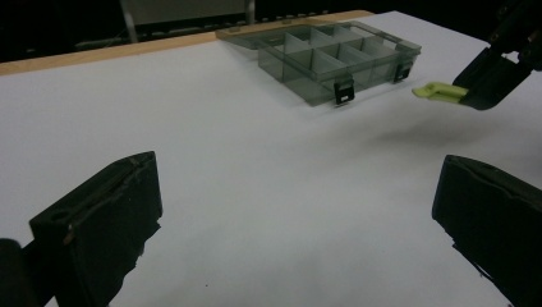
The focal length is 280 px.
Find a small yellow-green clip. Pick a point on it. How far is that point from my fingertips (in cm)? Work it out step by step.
Where the fingertips would meet: at (294, 172), depth ≈ 11.4 cm
Small yellow-green clip: at (437, 91), depth ≈ 21.7 cm
Ahead = object depth - fingertip depth = 21.7 - 11.4 = 10.3 cm
Right of the fingertips ≈ 12.1 cm
Down from the fingertips ≈ -5.6 cm
Total distance = √(ahead² + right² + down²) = √(10.3² + 12.1² + (-5.6)²) = 16.8 cm
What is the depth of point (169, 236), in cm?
19.7
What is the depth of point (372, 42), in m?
0.40
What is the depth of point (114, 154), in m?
0.25
